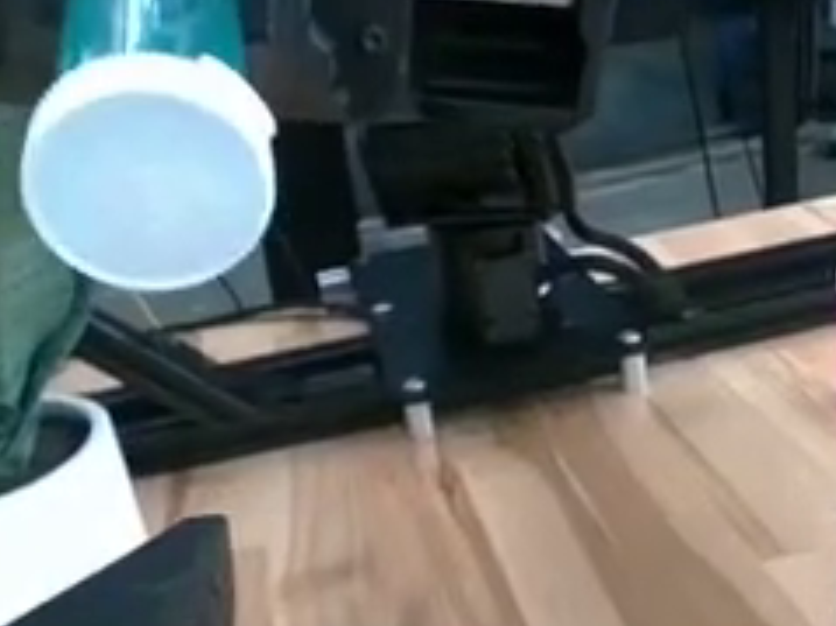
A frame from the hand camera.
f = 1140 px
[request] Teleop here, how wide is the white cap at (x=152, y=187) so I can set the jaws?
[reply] 2.6 centimetres
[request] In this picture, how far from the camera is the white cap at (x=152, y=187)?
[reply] 12.1 centimetres
